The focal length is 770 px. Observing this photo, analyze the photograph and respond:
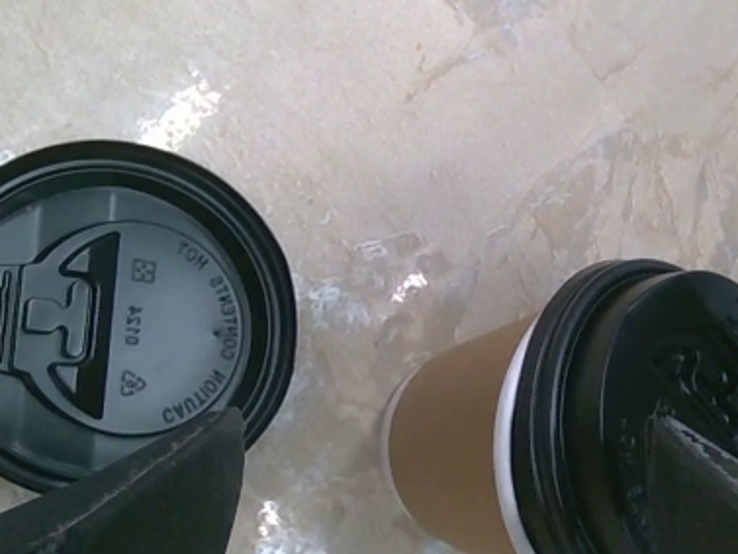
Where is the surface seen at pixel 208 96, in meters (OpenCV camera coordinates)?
(-0.048, -0.055, 0.244)

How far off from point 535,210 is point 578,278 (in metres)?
0.12

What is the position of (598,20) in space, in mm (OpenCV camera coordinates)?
(98, -110, 321)

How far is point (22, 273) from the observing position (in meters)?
0.21

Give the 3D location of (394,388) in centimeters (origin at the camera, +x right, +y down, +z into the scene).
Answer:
(0.9, 3.7, 25.2)

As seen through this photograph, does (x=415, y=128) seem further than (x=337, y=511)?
Yes

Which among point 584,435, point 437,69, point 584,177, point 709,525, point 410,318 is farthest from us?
point 584,177

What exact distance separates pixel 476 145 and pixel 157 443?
7.38 inches

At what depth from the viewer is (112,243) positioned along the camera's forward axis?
21.7 centimetres

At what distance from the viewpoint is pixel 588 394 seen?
0.505 feet

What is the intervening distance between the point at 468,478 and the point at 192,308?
9.5 centimetres

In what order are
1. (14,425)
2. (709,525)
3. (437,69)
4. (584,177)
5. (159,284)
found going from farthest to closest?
(584,177) → (437,69) → (159,284) → (14,425) → (709,525)

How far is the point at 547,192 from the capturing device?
293 millimetres

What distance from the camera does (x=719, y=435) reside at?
6.66 inches

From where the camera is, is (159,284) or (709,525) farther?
(159,284)

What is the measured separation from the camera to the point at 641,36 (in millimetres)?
331

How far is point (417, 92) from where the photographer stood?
27.6cm

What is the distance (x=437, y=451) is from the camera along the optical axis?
0.20m

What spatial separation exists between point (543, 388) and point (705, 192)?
0.22m

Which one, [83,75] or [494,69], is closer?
[83,75]

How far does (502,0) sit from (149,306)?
18.1 cm

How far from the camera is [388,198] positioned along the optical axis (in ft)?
0.86

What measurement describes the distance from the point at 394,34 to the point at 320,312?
0.10 metres
